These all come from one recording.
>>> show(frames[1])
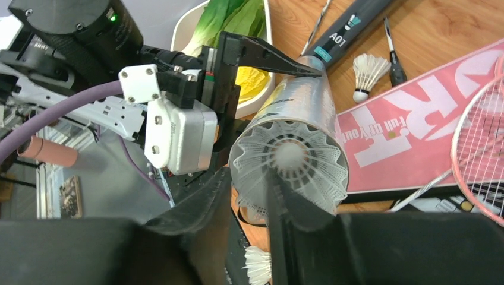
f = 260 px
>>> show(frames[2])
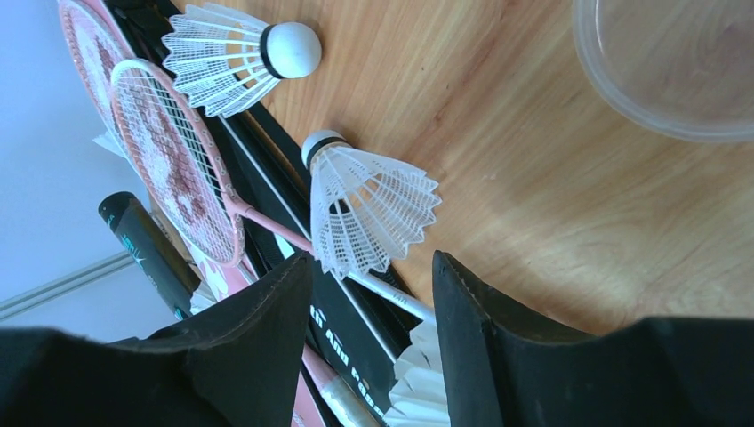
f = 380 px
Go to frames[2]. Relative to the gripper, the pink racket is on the left.
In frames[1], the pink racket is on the right.
